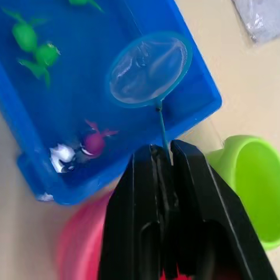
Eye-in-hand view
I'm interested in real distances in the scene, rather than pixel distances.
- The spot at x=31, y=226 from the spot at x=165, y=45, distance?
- ~19.1 centimetres.
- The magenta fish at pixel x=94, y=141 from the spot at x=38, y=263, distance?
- ~11.5 centimetres.
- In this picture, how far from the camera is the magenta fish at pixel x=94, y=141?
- ~22.2 centimetres.
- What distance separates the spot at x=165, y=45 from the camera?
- ~18.9 centimetres.
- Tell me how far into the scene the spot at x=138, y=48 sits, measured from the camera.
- ~19.6 centimetres.
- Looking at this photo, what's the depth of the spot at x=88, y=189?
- ~16.0 centimetres.
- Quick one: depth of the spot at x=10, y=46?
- ~20.3 centimetres.
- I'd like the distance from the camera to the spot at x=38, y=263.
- ~19.5 centimetres.
